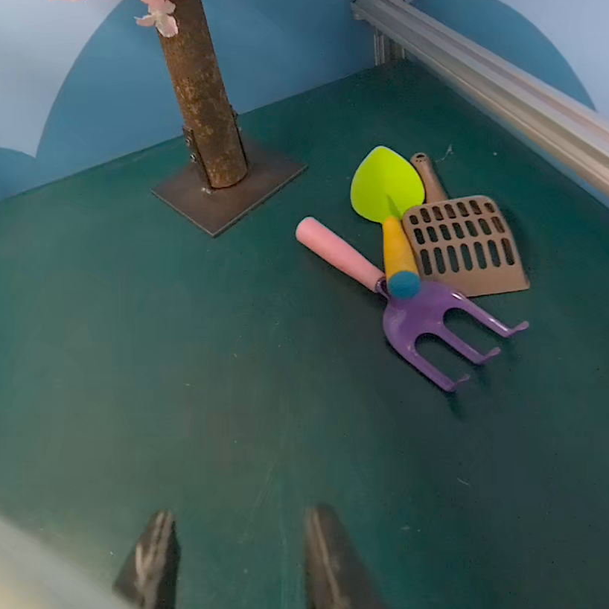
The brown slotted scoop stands 0.9 inches high.
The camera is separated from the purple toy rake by 15.8 inches.
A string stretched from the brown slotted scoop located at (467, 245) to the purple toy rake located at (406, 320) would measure 3.5 inches.
